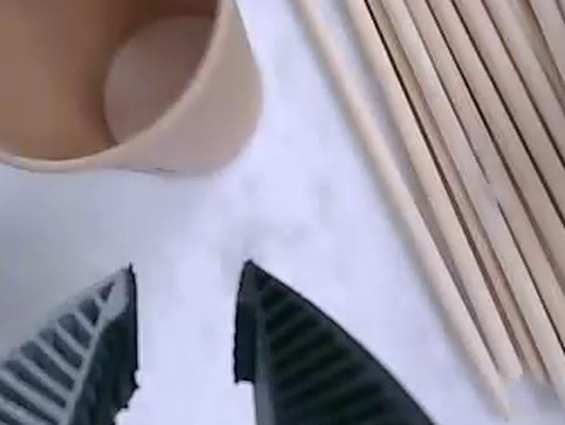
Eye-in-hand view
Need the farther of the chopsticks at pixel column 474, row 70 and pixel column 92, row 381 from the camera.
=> The chopsticks at pixel column 474, row 70.
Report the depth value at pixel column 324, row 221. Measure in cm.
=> Approximately 24.3 centimetres.
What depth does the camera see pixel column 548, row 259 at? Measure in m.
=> Approximately 0.230 metres.
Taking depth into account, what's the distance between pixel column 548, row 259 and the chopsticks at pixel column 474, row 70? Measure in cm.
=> Approximately 5.8 centimetres.
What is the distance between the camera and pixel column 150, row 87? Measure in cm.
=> Approximately 25.1 centimetres.
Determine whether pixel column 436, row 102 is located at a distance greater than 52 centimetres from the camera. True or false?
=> False.
